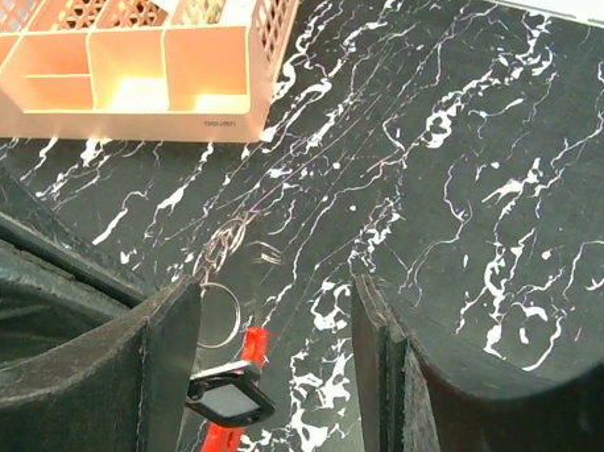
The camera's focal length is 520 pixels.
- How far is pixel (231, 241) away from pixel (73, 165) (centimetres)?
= 20.9
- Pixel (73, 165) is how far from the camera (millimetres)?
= 532
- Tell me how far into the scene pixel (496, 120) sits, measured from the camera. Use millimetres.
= 460
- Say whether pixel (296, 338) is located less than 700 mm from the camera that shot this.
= Yes.
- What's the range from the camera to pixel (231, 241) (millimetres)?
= 447
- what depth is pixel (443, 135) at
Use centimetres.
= 46.3
